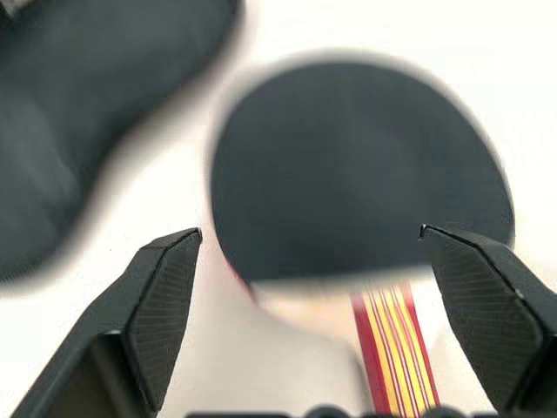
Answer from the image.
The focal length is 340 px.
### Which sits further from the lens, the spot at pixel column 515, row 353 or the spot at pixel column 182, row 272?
the spot at pixel column 182, row 272

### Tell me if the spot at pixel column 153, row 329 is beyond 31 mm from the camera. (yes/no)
yes

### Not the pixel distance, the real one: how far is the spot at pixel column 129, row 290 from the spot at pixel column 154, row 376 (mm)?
18 mm

